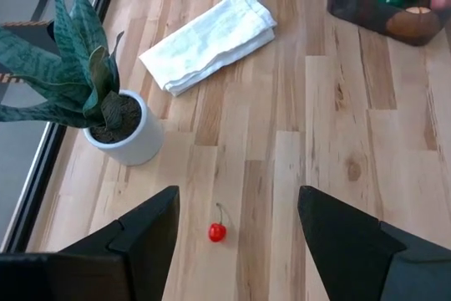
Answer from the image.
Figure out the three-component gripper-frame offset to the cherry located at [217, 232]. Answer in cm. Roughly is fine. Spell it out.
left one centimetre, down seventeen centimetres and forward twenty centimetres

